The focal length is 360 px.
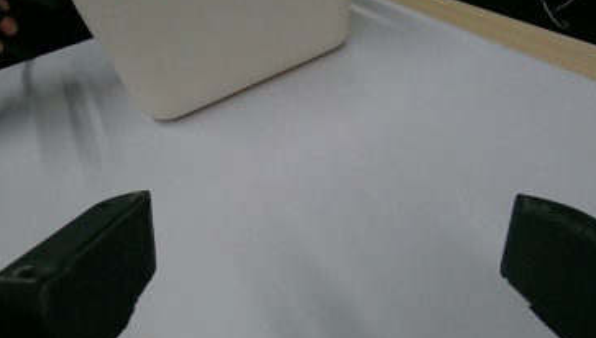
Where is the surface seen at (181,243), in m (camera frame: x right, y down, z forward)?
(-0.082, 0.053, 0.248)

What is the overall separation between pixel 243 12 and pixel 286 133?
112 mm

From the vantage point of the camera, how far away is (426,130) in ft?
0.977

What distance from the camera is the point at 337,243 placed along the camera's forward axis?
232 millimetres

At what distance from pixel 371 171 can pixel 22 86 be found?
0.448 metres

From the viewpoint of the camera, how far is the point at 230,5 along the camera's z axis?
0.301m

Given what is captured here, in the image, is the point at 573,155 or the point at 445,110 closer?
the point at 573,155

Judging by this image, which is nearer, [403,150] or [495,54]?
[403,150]

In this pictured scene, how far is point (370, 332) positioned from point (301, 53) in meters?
0.278

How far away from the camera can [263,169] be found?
11.33 inches

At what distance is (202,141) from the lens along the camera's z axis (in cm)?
32.2

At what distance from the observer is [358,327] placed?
0.194 metres

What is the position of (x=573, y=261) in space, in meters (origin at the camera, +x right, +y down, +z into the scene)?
(0.055, 0.018, 0.071)

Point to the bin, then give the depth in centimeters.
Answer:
(215, 35), 31.1 centimeters

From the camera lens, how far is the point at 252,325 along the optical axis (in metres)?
0.202

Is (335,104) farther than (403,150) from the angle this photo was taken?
Yes

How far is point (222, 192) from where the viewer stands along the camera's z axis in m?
0.276

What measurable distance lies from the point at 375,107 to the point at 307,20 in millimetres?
111
